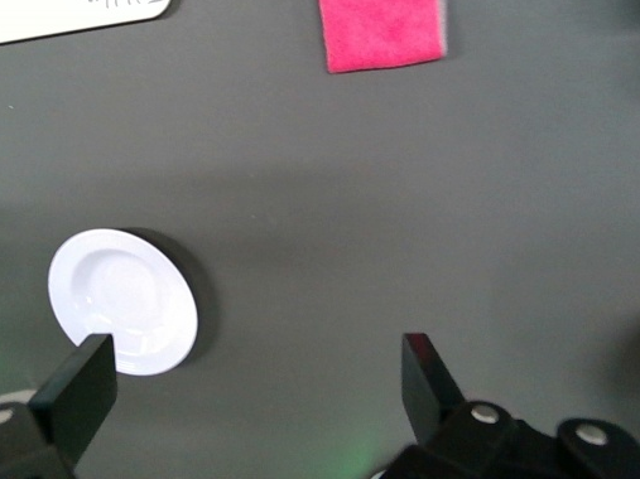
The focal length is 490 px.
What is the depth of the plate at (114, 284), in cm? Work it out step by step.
Actual size ≈ 22.1 cm
Edges: (55, 256), (192, 344)
Apparent size = √((192 − 55)² + (344 − 256)²) = 163 px
Distance from the camera = focal length × actual size / apparent size = 490 × 22.1 / 163 = 66.4 cm
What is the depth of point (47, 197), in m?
0.675
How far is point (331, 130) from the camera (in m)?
0.549
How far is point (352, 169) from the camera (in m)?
0.556
